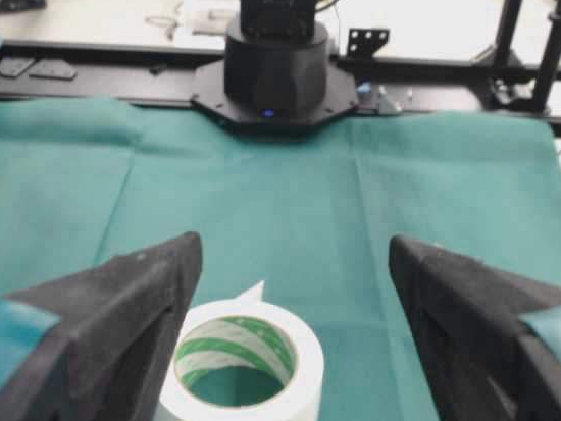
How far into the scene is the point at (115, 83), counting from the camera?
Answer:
87.5 cm
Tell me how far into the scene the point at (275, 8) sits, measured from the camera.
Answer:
72.0 cm
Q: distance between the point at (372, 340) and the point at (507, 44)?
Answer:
55.5 cm
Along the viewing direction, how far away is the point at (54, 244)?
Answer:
59.8 cm
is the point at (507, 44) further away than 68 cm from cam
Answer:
yes
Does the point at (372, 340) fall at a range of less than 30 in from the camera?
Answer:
yes
